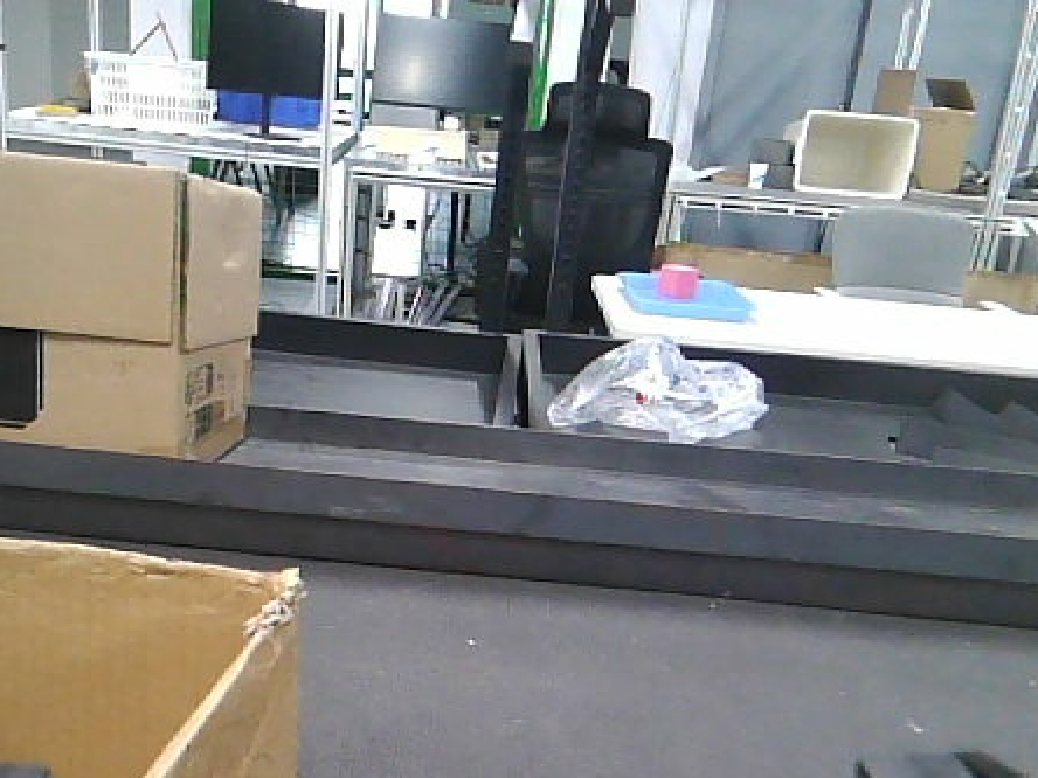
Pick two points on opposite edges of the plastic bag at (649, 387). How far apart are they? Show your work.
Real size ≈ 27.9 cm
Edge pixels: (570, 379), (766, 400)
Size in pixels = √((766 - 570)² + (400 - 379)²) = 197 px
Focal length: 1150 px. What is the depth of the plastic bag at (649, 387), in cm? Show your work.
Distance from the camera = focal length × real size / size in pixels = 1150 × 27.9 / 197 = 162.9 cm
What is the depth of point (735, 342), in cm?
205.9
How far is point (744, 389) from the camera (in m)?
1.650
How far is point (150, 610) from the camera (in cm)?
47.9
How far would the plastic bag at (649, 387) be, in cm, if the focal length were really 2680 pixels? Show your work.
Distance from the camera = focal length × real size / size in pixels = 2680 × 27.9 / 197 = 379.6 cm
